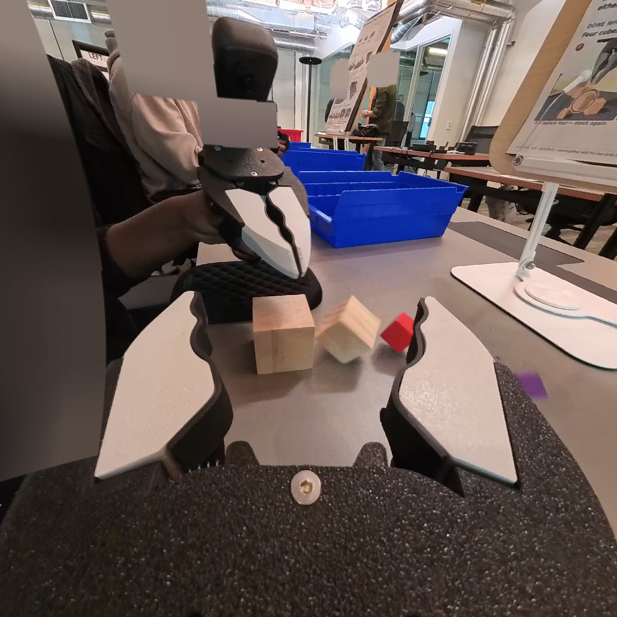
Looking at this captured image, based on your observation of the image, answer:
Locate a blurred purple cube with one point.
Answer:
(531,384)

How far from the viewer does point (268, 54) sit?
0.581 ft

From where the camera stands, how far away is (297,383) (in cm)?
22.6

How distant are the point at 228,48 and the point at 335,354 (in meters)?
0.235

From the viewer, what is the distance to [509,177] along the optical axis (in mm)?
1659

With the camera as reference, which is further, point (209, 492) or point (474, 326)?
point (474, 326)

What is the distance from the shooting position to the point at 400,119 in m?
4.714

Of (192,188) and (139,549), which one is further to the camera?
(192,188)

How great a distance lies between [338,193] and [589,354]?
531mm

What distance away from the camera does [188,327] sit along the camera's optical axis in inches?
3.77

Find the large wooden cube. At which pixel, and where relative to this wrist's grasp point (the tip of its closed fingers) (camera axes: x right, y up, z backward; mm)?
(283, 335), offset (-20, -32, -67)

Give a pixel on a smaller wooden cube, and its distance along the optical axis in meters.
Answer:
(349, 330), 0.218 meters

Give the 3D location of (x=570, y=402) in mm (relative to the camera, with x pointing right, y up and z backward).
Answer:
(224, -80, -221)

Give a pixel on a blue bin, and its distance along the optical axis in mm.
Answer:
(377, 207), 456 mm

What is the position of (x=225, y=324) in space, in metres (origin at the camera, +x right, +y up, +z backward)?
(-0.092, -0.018, -0.287)

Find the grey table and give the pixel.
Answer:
(384,267)

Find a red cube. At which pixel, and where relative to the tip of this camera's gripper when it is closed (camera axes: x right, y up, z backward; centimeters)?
(397, 332), offset (8.4, -3.2, -10.0)

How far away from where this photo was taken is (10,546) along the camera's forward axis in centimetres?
4.5

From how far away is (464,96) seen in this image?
485.8 cm

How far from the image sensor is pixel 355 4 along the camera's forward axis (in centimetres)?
441.7

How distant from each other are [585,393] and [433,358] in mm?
259

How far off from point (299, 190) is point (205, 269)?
180 millimetres
